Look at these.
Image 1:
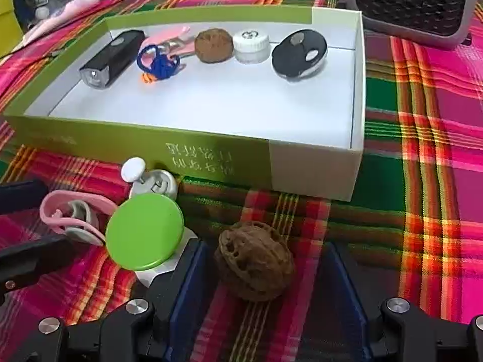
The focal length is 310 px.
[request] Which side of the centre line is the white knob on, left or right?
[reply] left
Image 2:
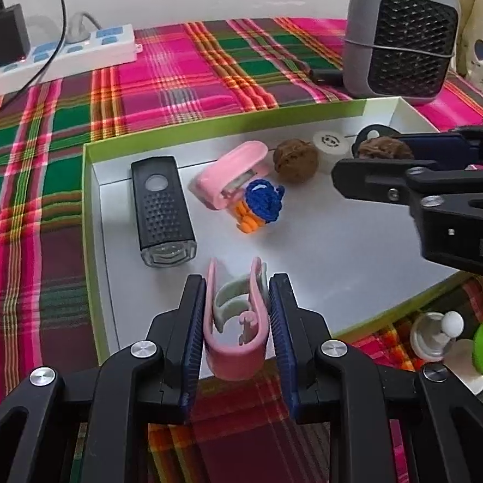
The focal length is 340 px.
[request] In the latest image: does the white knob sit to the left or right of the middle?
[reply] right
